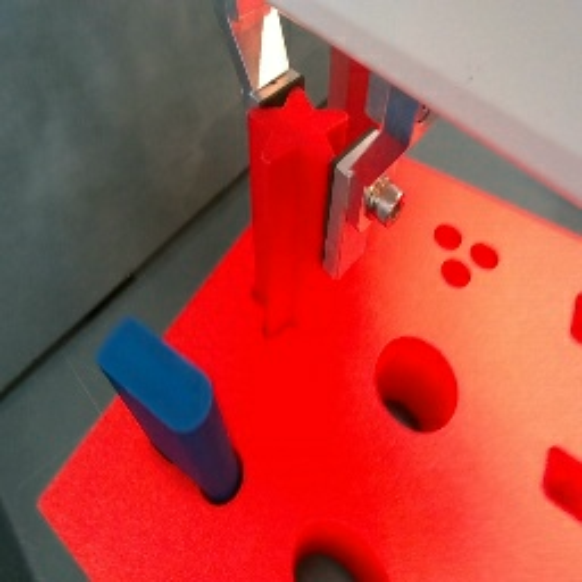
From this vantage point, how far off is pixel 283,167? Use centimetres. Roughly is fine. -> 11cm
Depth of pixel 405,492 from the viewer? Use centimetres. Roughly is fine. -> 14cm
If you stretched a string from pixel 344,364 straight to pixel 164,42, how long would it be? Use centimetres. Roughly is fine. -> 22cm
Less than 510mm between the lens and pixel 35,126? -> Yes
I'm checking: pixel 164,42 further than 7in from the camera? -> Yes
